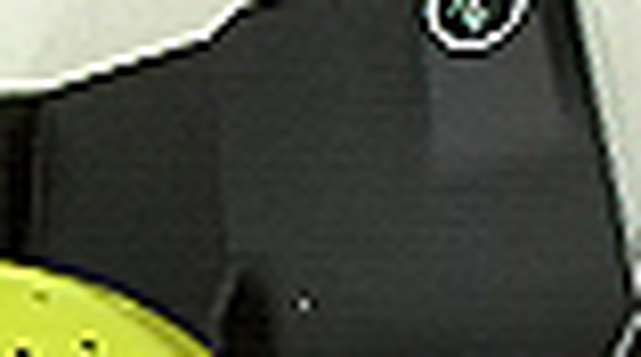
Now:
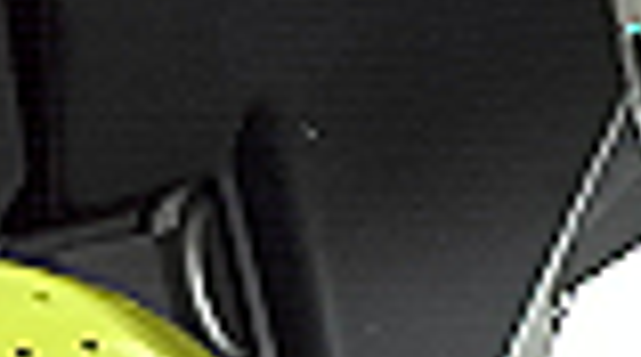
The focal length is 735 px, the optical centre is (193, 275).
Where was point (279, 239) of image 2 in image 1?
out of view
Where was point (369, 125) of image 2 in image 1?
[364, 324]
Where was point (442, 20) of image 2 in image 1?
[449, 230]
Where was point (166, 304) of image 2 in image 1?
out of view
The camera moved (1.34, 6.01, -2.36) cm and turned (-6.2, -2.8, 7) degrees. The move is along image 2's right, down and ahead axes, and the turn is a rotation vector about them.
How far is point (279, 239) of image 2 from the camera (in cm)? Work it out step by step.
In image 1: out of view, so can't triangulate
Estimated depth: about 45.4 cm
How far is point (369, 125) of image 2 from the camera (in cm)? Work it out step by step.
In image 1: (364, 324)
Lens distortion: small
Corrected for the turn = (364, 324) rotated by (6.2, 2.8, -7) degrees = (402, 221)
Shift in y = 221 - 125 = 96 px
Pixels from centre = 221 - 275 = -54 px
Depth = (focal length * move down - pixels from centre * move ahead) / shift = (735 * 6.01 - (-54) * (-2.36)) / 96 = (4417.35 - 127.44) / 96 = 4289.91 / 96 = 44.7 cm
